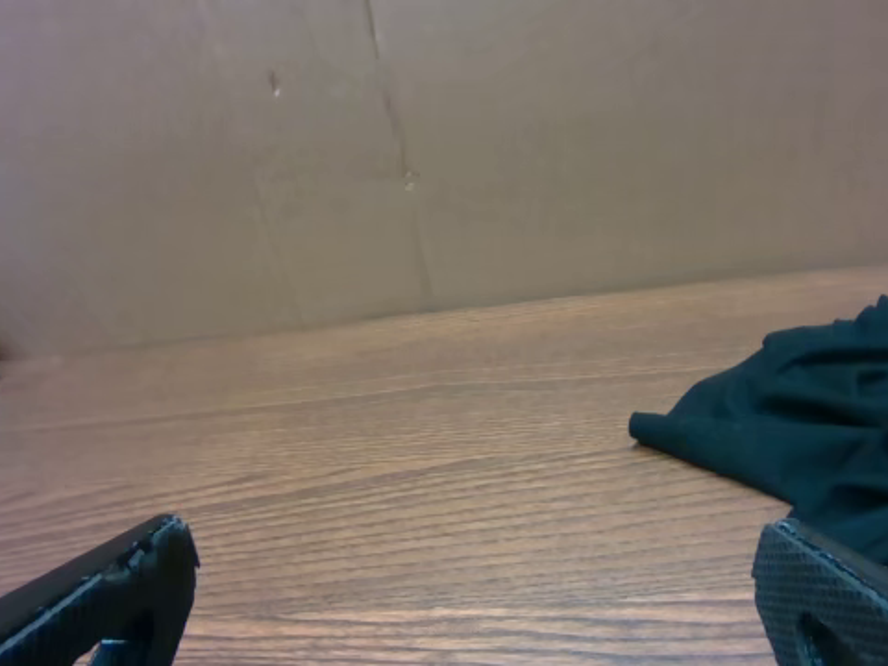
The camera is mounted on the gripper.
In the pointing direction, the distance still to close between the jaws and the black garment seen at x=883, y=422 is 221 mm.
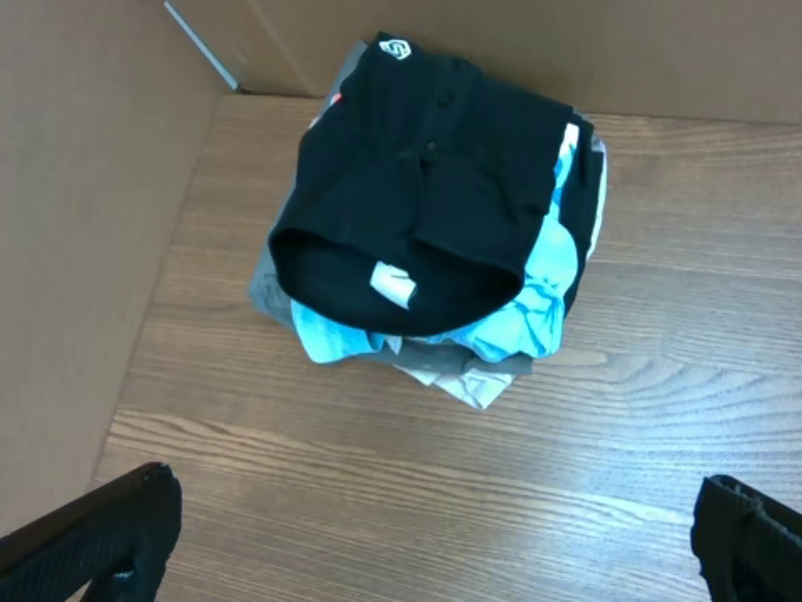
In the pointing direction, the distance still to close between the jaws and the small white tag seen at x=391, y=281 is 257 mm.
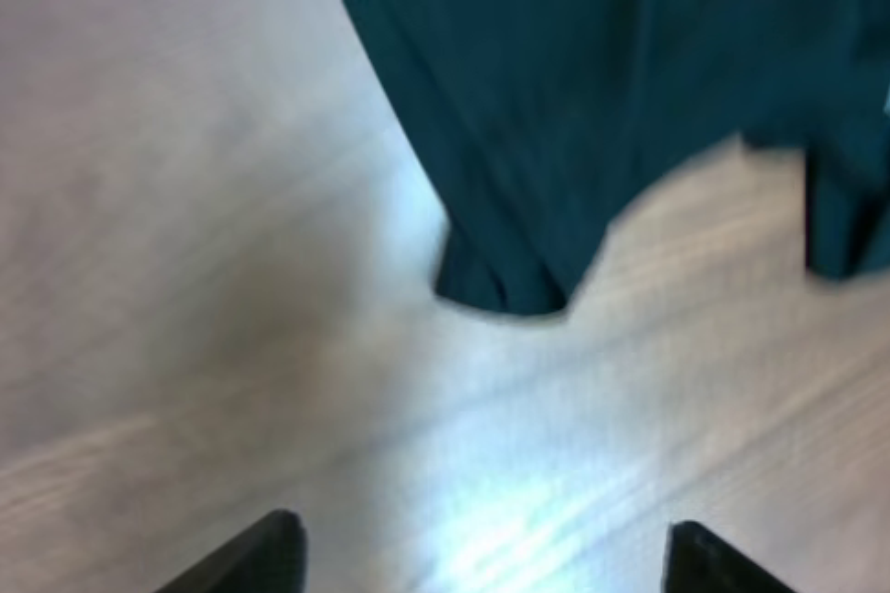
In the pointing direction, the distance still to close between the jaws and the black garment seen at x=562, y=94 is 278 mm.
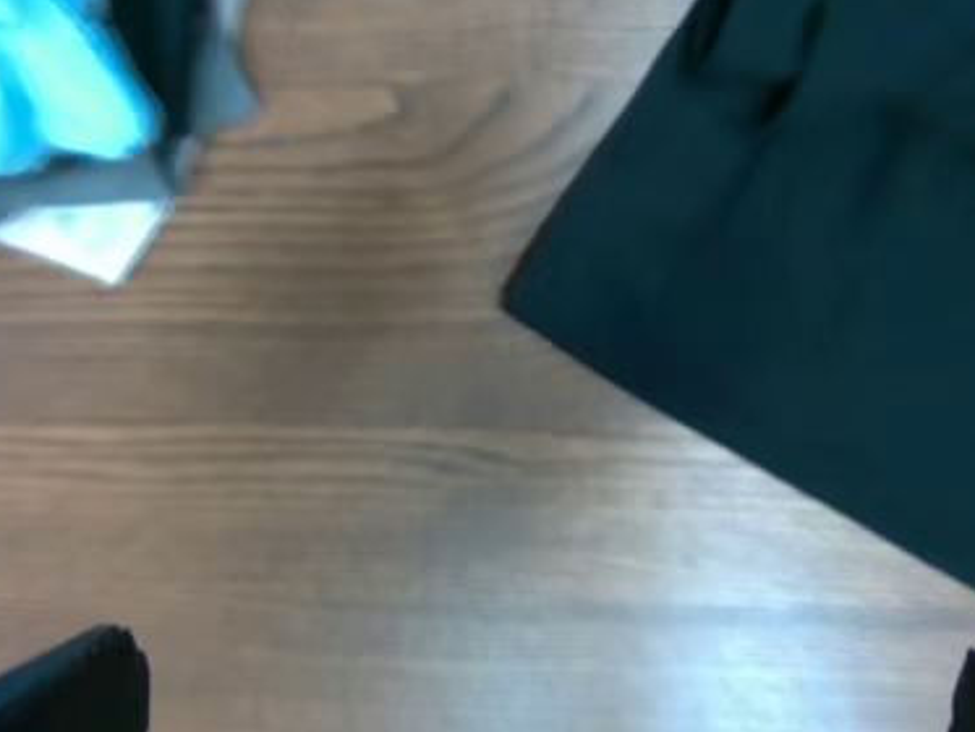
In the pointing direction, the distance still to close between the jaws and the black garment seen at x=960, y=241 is 213 mm.
